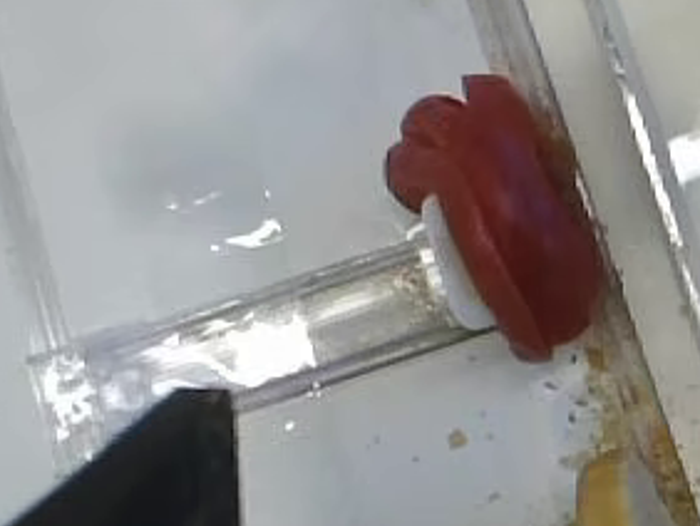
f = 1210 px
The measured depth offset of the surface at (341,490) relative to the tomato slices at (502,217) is 6 centimetres.
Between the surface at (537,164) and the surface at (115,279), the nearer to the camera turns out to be the surface at (537,164).
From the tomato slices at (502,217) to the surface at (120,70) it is 15 centimetres.
